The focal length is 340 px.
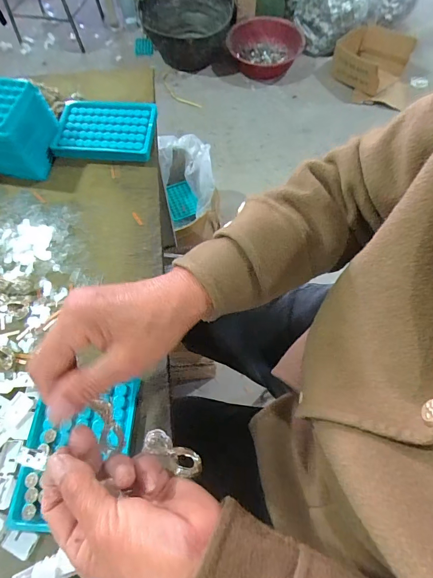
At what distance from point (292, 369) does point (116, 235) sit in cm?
26.5

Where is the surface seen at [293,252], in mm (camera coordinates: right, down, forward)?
(63, -30, 279)

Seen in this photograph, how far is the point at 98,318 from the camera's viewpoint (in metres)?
0.217

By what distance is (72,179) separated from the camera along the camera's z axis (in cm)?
45.6

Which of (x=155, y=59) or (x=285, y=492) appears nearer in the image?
(x=285, y=492)

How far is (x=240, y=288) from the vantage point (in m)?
0.267

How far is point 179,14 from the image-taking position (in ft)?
5.277

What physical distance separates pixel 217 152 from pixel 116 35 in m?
0.940

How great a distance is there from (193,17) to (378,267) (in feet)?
6.230

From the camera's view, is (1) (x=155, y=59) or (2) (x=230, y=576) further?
(1) (x=155, y=59)

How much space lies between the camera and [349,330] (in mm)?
264

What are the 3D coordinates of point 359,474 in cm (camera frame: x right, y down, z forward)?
(8.3, 10.8, 19.9)

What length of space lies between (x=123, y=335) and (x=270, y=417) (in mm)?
248

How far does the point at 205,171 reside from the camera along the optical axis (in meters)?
0.945

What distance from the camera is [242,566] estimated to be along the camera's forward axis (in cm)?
19.1

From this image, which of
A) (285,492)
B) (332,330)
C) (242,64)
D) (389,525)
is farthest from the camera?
(242,64)

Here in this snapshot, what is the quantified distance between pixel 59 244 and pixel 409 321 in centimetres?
37.5

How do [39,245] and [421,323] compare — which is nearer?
[421,323]

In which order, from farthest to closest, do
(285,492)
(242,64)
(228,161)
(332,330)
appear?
(242,64) → (228,161) → (285,492) → (332,330)

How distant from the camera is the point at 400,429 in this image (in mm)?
203

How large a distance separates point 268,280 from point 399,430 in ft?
0.448

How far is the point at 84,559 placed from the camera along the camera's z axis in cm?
20.2

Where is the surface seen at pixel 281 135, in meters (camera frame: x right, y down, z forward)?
(0.271, -0.644, 1.432)
